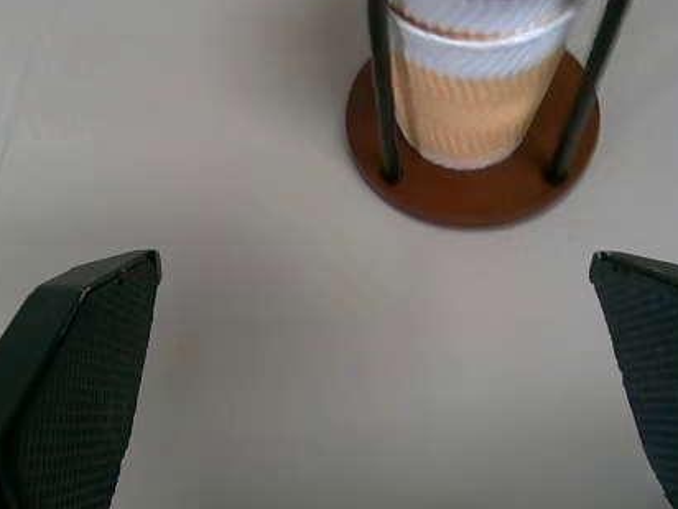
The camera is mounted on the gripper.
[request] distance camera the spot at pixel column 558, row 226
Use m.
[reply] Roughly 0.265 m.
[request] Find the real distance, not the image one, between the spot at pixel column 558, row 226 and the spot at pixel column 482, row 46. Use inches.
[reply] Roughly 4.1 in.
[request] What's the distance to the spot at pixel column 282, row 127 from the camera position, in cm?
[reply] Roughly 29.0 cm.
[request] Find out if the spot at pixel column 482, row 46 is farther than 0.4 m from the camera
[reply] Nope.
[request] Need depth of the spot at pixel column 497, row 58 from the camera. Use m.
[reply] Roughly 0.191 m.
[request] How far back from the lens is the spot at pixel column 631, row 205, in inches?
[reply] Roughly 10.4 in.
